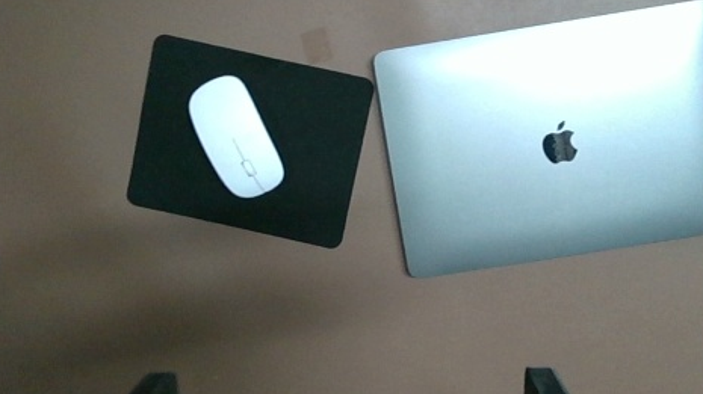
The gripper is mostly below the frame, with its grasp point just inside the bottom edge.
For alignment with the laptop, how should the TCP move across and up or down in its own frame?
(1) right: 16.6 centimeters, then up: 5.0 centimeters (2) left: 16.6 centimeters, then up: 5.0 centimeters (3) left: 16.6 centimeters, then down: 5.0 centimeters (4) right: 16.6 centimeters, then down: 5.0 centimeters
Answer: 1
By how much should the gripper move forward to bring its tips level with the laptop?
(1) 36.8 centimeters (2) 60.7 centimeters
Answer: 1
